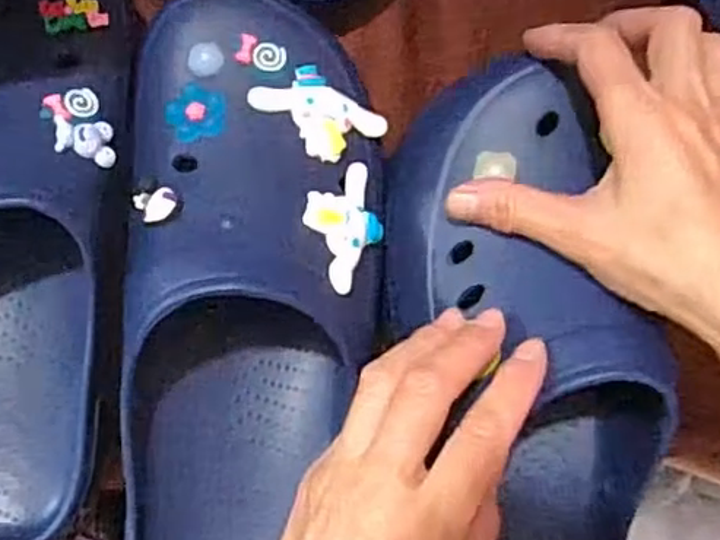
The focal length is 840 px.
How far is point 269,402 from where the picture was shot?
36.9cm

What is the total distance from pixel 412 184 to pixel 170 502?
17.6 centimetres

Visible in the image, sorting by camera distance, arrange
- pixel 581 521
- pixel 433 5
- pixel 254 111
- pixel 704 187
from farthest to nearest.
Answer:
pixel 433 5
pixel 581 521
pixel 254 111
pixel 704 187

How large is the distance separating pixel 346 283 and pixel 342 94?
88mm

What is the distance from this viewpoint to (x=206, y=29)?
34.9 cm

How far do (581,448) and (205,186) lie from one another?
209 mm

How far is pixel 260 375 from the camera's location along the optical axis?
0.368 meters

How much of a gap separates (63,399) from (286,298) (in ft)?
0.381

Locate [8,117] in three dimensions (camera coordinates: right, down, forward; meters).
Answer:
(-0.141, -0.061, 0.320)

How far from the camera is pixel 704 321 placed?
1.000 feet

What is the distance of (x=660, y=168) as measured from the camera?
0.313 metres

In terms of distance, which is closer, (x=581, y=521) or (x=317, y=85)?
(x=317, y=85)

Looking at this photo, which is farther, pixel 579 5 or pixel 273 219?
pixel 579 5

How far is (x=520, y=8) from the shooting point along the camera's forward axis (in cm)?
43.6

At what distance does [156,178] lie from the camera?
333 mm

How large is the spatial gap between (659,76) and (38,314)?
11.02 inches

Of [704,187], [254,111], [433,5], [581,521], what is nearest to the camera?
[704,187]

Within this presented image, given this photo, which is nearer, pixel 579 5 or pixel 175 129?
pixel 175 129

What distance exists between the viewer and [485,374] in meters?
0.320

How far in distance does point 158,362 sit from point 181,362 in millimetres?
10

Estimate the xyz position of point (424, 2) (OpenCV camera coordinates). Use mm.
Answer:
(33, -140, 432)

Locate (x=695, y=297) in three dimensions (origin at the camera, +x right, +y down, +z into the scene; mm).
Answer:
(115, 9, 302)

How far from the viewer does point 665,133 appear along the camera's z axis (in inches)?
12.37
